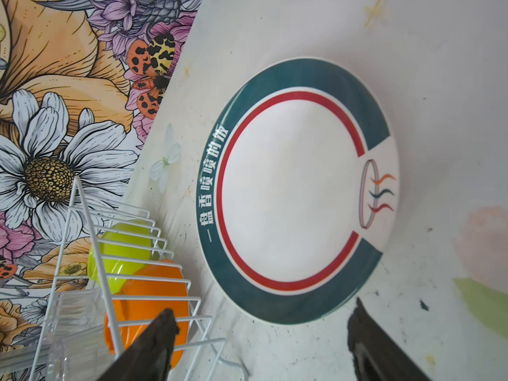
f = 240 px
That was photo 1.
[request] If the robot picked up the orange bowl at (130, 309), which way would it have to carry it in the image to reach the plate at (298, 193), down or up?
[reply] up
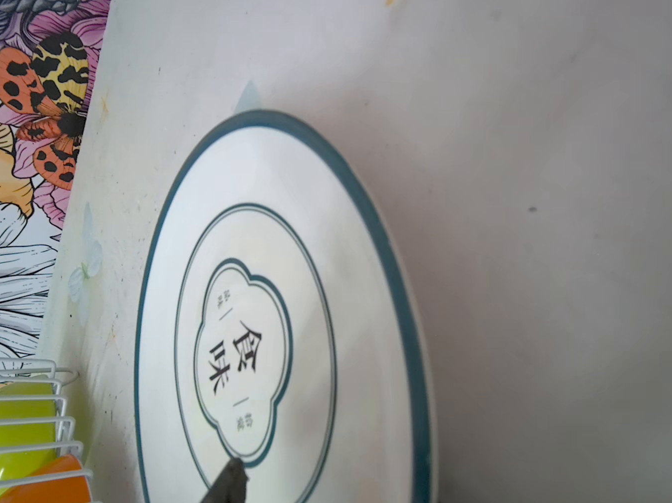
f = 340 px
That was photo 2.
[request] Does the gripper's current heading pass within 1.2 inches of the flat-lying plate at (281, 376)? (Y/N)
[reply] Y.
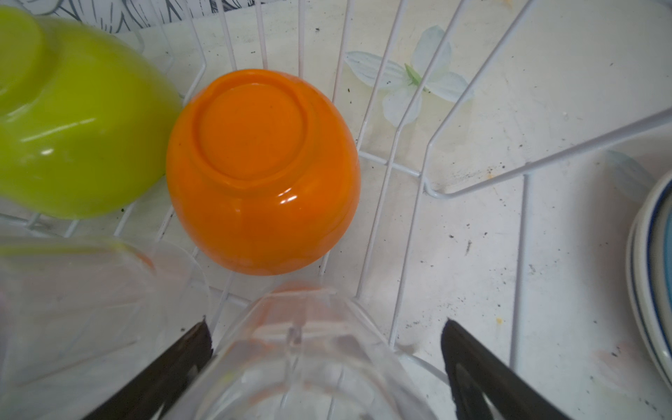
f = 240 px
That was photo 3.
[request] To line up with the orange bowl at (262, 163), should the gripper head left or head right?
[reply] left
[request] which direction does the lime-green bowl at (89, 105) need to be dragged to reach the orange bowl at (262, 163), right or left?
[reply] right
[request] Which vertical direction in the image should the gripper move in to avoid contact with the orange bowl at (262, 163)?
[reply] down
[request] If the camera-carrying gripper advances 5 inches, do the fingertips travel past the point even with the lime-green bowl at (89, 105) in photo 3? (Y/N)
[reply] Y.
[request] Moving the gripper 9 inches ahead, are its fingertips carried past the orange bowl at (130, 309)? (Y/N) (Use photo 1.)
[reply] Y.
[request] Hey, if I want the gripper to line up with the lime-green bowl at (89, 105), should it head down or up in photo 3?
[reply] up
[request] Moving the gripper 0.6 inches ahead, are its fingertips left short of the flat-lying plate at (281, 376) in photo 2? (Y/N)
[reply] Y.
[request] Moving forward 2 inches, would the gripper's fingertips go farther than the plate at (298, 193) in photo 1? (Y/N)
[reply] N.
